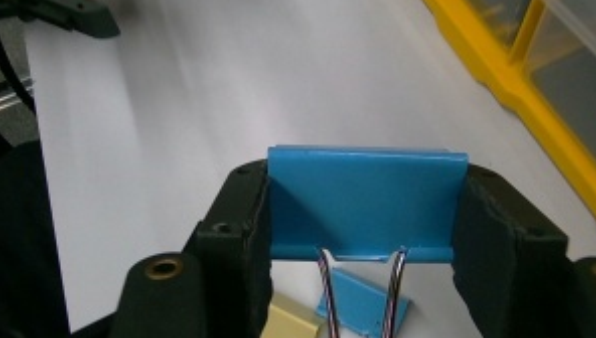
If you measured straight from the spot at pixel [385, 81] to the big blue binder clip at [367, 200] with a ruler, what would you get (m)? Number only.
0.213
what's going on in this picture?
a black gripper is holding a blue binder clip over a white table, with another blue clip and a yellowish one lying below and a yellow-framed container off to the right.
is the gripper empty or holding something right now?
holding something
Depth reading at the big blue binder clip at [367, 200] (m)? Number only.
0.084
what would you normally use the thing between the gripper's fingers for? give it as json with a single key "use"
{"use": "holding sheets of paper together"}
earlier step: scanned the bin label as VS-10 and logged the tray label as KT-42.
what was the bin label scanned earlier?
VS-10
